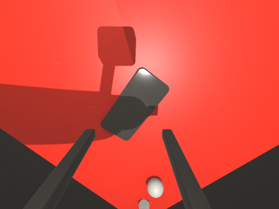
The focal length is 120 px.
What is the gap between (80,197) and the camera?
1.332 m

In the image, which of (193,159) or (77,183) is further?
(77,183)

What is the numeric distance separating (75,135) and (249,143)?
0.396 meters

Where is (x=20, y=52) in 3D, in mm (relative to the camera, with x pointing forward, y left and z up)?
(214, 204, 89)

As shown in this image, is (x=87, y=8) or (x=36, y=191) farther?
(x=36, y=191)

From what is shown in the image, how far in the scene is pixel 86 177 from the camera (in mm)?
312

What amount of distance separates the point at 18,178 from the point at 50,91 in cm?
161.1

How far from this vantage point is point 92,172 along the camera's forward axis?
30.7 centimetres

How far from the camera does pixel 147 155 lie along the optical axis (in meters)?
0.293

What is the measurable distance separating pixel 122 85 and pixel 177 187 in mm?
303

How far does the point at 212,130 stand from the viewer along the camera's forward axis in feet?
0.899

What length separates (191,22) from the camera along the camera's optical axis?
205 millimetres

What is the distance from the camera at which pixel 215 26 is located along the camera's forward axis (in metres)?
0.208

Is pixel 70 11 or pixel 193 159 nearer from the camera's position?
pixel 70 11

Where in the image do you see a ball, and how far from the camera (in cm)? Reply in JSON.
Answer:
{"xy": [155, 188], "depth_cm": 28.5}

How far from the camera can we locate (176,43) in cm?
21.4

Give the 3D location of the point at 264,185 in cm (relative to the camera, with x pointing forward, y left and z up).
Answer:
(133.4, -134.3, -86.2)

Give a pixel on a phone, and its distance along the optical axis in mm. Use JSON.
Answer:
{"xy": [134, 104], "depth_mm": 241}

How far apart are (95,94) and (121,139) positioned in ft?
0.373
